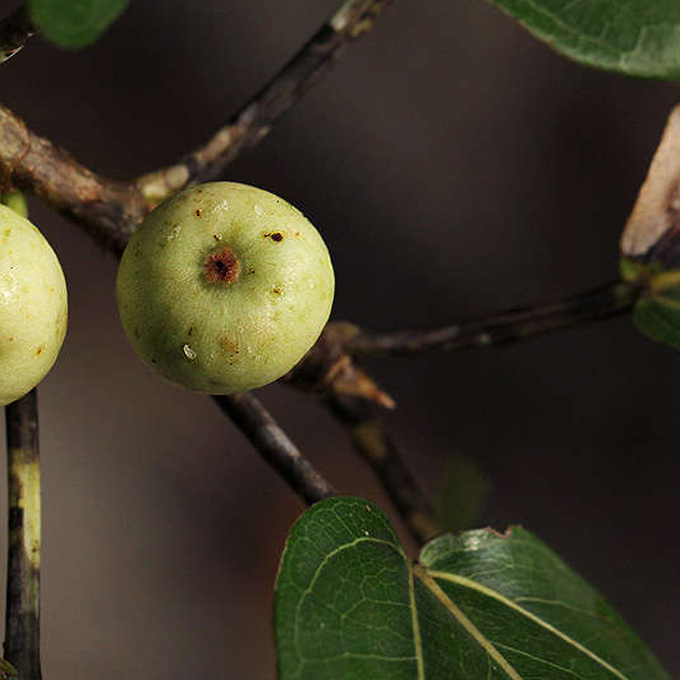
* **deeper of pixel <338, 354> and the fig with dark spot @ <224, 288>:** pixel <338, 354>
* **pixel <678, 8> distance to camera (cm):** 11.3
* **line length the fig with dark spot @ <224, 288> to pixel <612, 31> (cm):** 3.7
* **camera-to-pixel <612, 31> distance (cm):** 11.4
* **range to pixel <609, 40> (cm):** 11.4
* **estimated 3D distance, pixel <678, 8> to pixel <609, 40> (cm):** 0.5
